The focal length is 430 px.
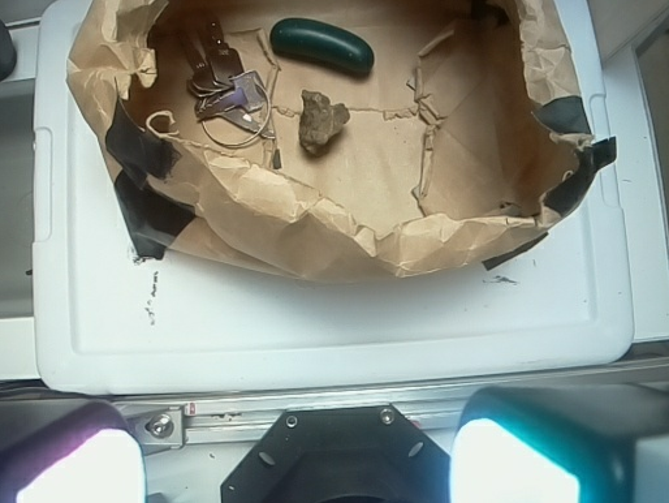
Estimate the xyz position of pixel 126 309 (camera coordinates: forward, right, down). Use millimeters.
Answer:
(295, -150, 42)

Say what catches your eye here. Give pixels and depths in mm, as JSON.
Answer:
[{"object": "pickle", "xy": [320, 43], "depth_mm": 307}]

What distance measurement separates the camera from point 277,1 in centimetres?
31.3

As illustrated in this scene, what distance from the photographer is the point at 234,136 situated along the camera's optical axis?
1.007 feet

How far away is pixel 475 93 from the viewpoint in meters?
0.319

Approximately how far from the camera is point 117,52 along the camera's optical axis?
220 mm

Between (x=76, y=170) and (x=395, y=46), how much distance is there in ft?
0.839

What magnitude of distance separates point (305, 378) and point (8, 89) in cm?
36.7

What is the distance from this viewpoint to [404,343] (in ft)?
1.012

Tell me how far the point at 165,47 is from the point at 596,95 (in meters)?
0.319

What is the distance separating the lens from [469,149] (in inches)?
12.46

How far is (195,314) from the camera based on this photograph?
0.982 ft

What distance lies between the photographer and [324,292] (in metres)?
0.309

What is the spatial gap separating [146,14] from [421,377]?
288 mm

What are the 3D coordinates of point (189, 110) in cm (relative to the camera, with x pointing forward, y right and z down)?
(30.7, -10.5, -10.4)
